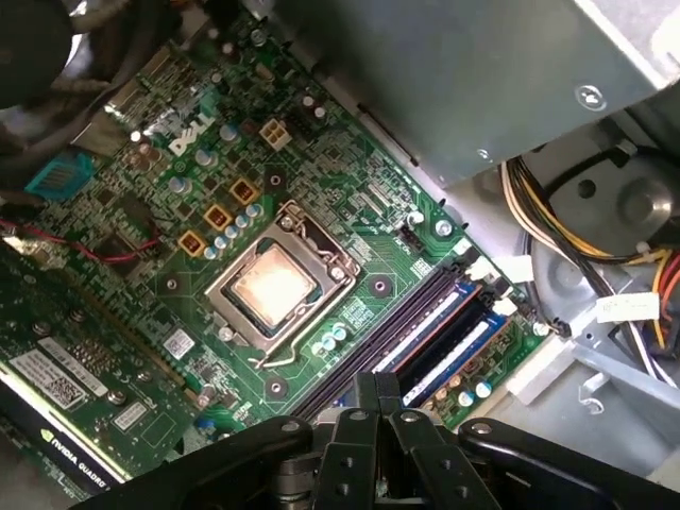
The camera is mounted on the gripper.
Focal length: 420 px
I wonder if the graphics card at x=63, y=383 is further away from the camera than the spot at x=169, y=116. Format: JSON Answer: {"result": false}
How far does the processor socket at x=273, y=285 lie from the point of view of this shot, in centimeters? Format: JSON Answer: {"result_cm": 20.9}
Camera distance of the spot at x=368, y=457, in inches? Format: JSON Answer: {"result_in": 3.5}
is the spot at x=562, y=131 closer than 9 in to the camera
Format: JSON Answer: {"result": true}
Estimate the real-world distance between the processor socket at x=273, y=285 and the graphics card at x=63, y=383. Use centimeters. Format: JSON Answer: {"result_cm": 9.5}
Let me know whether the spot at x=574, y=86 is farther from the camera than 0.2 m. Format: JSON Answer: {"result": false}
